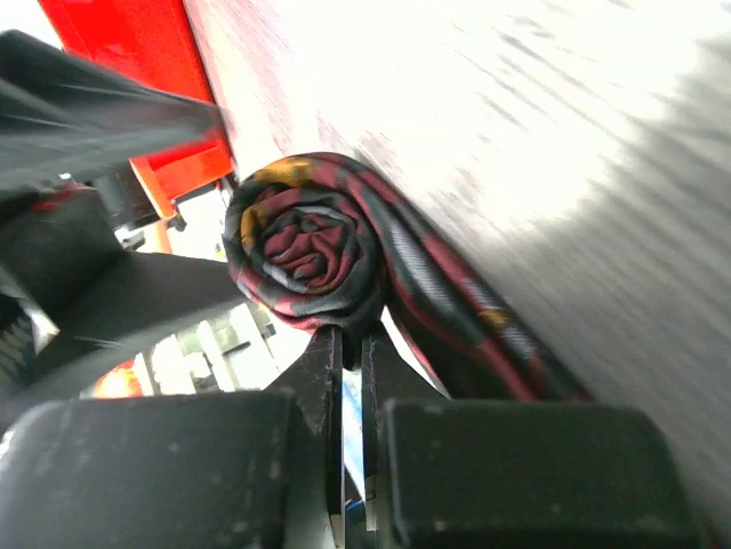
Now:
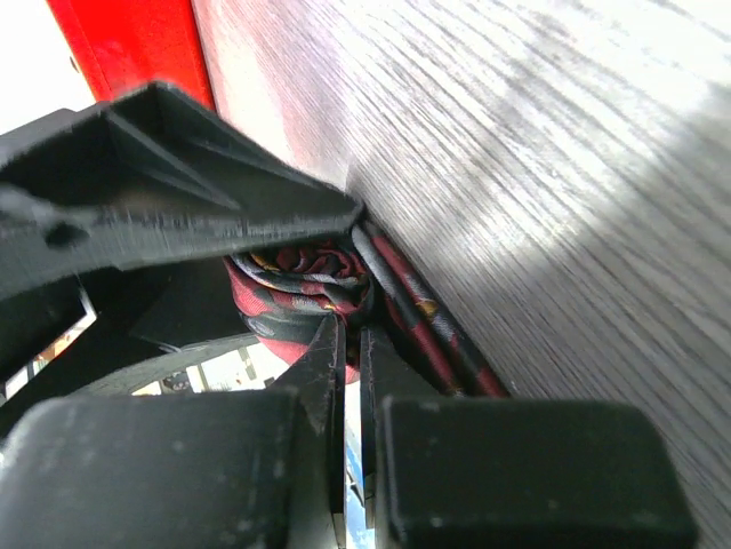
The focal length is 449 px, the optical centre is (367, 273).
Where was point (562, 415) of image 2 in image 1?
on the gripper
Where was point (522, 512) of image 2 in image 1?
on the gripper
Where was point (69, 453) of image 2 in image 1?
on the gripper
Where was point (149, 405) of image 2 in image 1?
on the gripper
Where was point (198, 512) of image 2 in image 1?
on the gripper
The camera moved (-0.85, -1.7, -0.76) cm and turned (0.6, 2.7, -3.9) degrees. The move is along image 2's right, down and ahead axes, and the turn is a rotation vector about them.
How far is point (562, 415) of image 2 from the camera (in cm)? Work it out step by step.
Match in image 1: it moves with the camera, so can't triangulate
Estimated depth ≈ 3.4 cm
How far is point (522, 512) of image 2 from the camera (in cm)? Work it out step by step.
Match in image 1: it moves with the camera, so can't triangulate
Estimated depth ≈ 3.0 cm
